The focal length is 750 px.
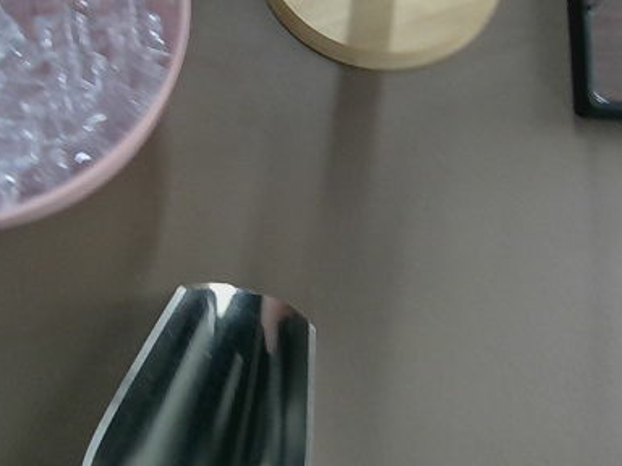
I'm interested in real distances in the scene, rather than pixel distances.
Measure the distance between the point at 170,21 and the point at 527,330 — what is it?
0.25 metres

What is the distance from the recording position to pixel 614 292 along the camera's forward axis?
0.42m

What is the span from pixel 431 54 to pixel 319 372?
200mm

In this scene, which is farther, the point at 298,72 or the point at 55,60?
the point at 298,72

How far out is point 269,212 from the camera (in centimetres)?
41.2

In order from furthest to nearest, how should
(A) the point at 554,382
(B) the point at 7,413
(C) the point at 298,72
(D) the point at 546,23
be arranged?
(D) the point at 546,23 > (C) the point at 298,72 > (A) the point at 554,382 > (B) the point at 7,413

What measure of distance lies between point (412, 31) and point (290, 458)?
25.1cm

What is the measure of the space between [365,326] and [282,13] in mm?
189

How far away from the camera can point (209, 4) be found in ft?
1.47

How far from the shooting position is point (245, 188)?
1.358 ft

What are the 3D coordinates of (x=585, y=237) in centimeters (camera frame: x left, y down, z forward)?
(-15.6, 0.2, 42.9)

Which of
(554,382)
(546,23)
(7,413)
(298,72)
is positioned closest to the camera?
(7,413)

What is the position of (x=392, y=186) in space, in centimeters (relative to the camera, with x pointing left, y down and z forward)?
(-4.6, -2.6, 42.4)

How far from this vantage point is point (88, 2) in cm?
38.5

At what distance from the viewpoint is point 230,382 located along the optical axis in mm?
373

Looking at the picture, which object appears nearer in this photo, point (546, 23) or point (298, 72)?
point (298, 72)

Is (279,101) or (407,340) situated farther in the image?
(279,101)

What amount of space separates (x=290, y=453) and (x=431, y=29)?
0.26 metres

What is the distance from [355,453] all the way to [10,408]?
17.4 centimetres

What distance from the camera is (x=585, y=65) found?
464 mm

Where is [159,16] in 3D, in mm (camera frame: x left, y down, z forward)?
(77, -109, 373)

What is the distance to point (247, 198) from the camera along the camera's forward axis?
41.3cm

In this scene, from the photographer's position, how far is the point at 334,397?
39.1 centimetres
